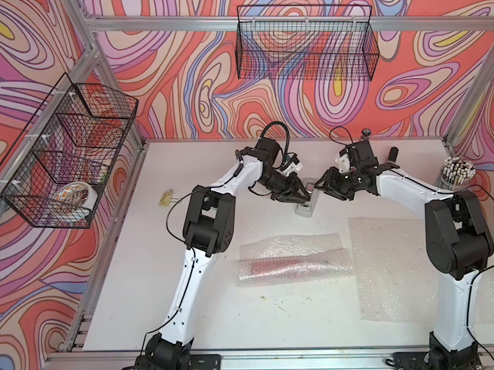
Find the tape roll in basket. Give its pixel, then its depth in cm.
(73, 193), 73.6 cm
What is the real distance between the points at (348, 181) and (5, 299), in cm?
80.6
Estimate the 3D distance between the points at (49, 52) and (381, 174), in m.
0.847
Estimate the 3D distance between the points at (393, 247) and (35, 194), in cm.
90.9
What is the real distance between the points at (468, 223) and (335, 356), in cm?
44.9
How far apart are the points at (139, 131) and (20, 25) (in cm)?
53.9
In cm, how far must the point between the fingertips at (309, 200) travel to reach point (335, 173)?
13.6
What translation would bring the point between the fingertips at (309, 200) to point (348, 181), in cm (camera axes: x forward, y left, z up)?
-12.6, -9.4, 6.2
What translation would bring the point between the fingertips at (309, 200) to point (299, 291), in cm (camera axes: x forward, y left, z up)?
-12.3, 3.6, -23.4
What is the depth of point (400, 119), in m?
1.210
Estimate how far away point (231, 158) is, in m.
0.834
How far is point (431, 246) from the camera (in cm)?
57.8
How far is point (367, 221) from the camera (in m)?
1.001
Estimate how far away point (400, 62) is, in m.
1.036
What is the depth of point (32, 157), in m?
0.687
